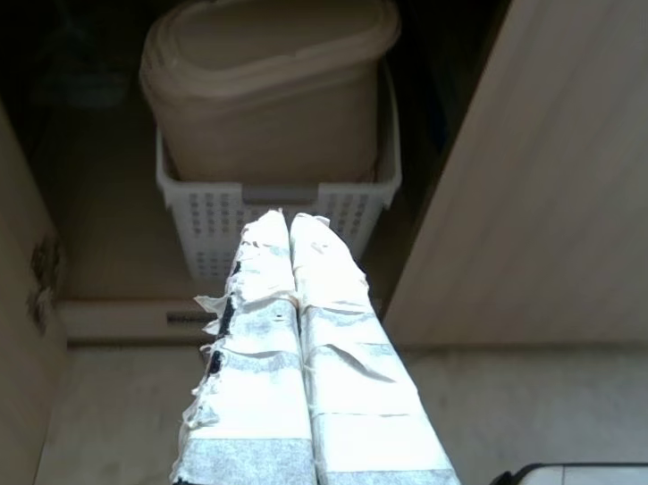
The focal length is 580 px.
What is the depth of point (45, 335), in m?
0.676
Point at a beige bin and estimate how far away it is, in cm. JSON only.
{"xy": [264, 54], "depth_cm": 52.7}
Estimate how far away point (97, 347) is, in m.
0.808
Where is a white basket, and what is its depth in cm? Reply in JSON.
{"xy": [213, 207], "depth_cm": 63.5}
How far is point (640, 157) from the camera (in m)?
0.479
